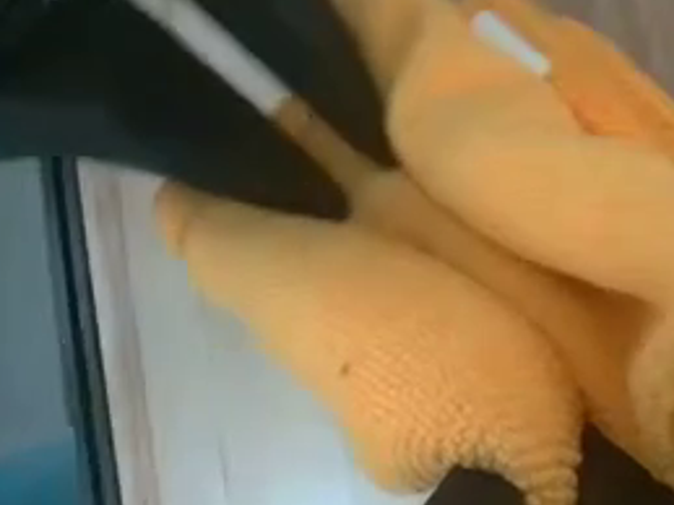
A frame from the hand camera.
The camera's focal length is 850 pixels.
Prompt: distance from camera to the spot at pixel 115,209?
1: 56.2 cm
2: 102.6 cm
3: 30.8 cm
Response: 3: 30.8 cm

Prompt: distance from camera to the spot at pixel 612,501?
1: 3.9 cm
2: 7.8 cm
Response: 2: 7.8 cm

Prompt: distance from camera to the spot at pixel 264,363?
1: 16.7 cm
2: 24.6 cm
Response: 2: 24.6 cm

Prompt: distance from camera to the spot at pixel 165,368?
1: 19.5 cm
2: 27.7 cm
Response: 2: 27.7 cm

